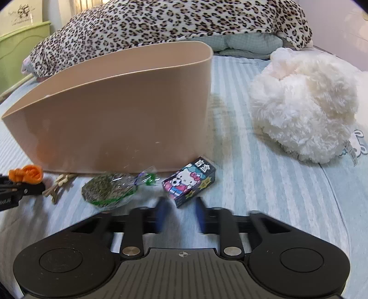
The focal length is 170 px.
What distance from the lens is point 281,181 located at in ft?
0.574

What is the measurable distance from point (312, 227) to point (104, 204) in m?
0.208

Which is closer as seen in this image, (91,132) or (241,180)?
(91,132)

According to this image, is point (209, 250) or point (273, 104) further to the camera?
point (273, 104)

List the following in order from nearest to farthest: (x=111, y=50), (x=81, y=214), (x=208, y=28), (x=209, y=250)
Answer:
(x=209, y=250) < (x=81, y=214) < (x=208, y=28) < (x=111, y=50)

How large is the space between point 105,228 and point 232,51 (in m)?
0.760

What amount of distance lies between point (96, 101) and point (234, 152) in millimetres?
165

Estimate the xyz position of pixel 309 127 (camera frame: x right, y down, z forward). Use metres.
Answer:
(0.147, -0.040, 0.159)

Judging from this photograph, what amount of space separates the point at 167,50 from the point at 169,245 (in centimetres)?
28.3

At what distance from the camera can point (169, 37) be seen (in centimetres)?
53.1

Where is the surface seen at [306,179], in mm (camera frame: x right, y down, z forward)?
(152, 22, 174)

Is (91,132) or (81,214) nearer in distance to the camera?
(91,132)

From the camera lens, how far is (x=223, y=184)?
179mm

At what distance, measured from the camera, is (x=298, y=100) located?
0.525 ft

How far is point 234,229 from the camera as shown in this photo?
73 millimetres

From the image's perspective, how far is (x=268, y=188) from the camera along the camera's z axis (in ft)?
0.560

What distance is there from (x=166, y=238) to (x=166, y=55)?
273 millimetres

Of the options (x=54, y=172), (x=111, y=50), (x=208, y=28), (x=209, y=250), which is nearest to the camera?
(x=209, y=250)

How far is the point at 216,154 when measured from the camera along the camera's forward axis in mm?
208

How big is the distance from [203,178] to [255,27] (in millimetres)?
621

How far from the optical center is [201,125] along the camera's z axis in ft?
0.499

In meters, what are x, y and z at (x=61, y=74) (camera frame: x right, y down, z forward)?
(-0.247, -0.176, 0.250)

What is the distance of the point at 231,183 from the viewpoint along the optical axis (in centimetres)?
17.9
